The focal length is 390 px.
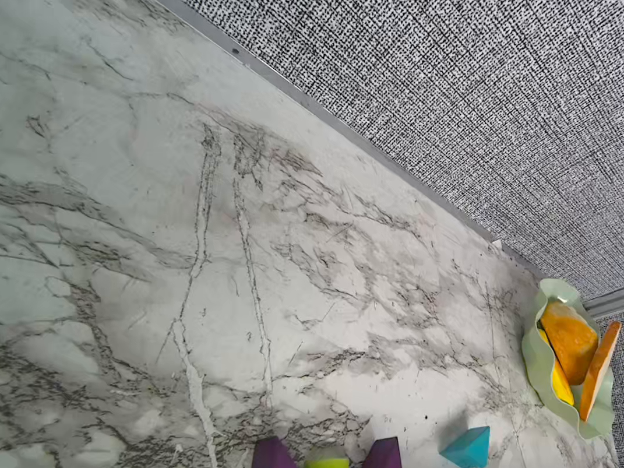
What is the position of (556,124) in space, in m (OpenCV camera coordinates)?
(0.295, -0.128, 0.432)

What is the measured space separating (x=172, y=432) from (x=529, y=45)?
0.436 metres

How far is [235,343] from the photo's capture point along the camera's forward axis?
0.945ft

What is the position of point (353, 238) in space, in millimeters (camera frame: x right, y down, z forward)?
(44, 5, 390)

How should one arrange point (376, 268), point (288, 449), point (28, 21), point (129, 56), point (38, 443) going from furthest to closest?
1. point (376, 268)
2. point (129, 56)
3. point (28, 21)
4. point (288, 449)
5. point (38, 443)

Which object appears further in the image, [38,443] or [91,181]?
[91,181]

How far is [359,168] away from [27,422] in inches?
12.54

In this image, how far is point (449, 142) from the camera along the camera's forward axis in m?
0.481

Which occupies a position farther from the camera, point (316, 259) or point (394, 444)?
point (316, 259)

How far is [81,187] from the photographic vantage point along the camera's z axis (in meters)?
0.280

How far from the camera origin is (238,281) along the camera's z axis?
308 mm

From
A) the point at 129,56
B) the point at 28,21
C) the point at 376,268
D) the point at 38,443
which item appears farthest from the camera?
the point at 376,268

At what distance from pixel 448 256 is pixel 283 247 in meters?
0.230

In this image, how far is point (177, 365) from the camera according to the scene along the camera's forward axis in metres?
0.265

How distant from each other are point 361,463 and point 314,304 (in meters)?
0.126

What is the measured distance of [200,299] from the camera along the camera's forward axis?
288 millimetres

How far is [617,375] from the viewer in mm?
629

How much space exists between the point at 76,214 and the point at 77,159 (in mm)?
34

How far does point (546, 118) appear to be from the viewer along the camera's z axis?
0.428m

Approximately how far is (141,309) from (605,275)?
2.489 ft

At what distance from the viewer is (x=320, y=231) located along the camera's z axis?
1.213ft

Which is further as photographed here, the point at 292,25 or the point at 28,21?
the point at 292,25

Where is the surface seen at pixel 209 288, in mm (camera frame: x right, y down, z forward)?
(-66, 37, 295)
